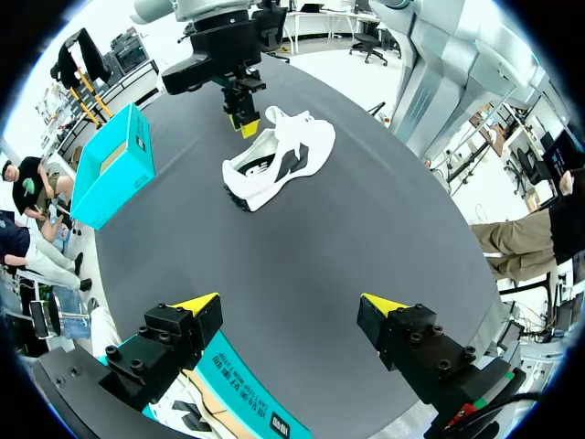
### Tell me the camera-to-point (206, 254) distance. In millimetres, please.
It's about 373 millimetres away.

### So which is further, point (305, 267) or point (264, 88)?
Point (305, 267) is deeper.

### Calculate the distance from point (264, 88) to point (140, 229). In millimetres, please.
Around 463 millimetres, point to point.

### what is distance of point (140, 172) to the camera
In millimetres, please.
About 394 millimetres.

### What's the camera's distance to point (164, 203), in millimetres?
That's 418 millimetres.

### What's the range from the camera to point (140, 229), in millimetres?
The camera is 396 millimetres from point (140, 229).

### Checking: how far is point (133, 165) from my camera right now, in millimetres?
About 364 millimetres.

